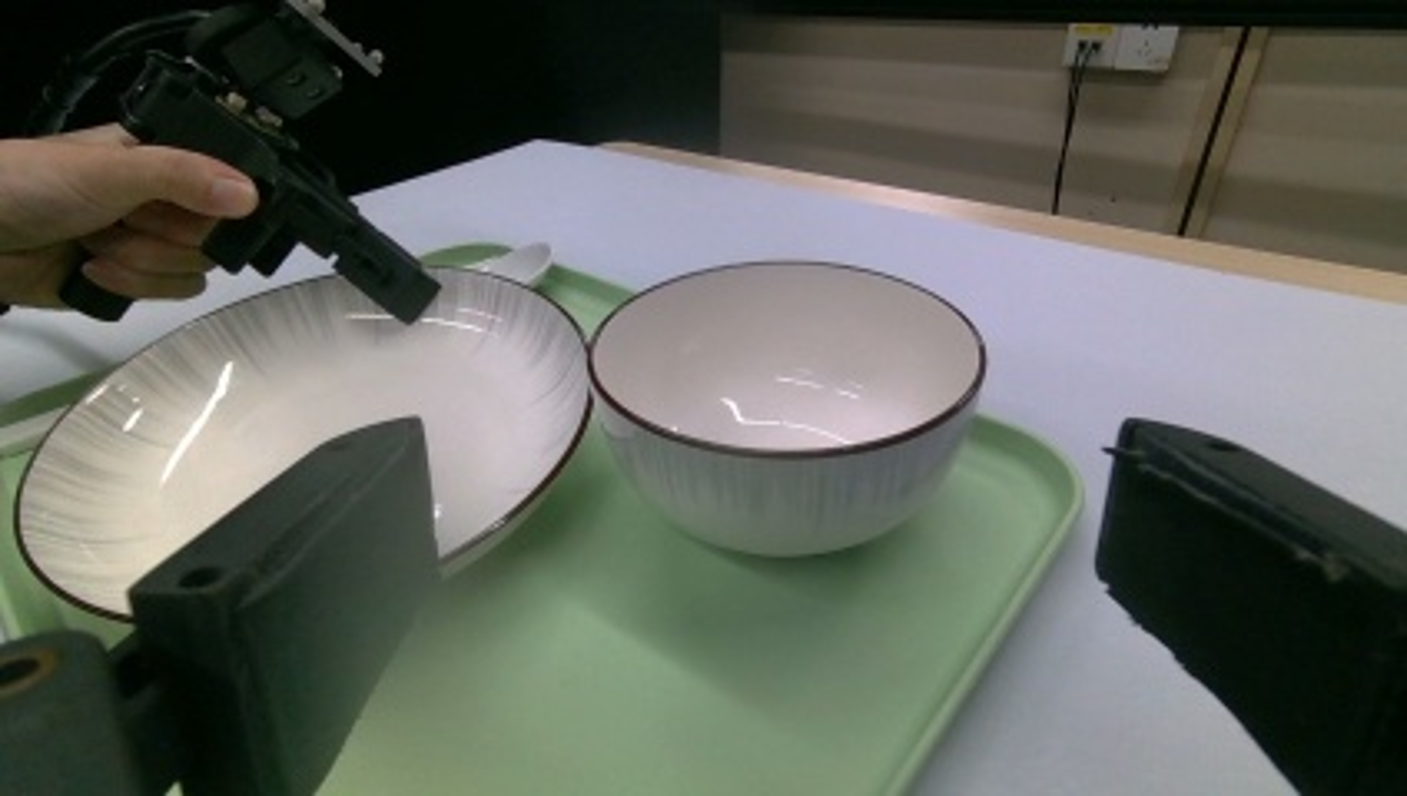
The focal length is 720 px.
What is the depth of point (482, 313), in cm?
31.0
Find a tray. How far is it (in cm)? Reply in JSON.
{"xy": [632, 661], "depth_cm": 20.3}
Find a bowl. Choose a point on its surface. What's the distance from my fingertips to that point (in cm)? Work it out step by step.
Where the fingertips would meet: at (758, 439), depth: about 11.2 cm
Bowl: at (788, 373), depth: about 26.9 cm
Ahead = object depth - fingertip depth = 26.9 - 11.2 = 15.7 cm
Right of the fingertips: about 2.3 cm
Down from the fingertips: about -1.5 cm
Total distance = sqrt(ahead^2 + right^2 + down^2) = sqrt(15.7^2 + 2.3^2 + (-1.5)^2) = 15.9 cm
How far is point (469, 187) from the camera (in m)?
0.600
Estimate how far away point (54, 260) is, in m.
0.296
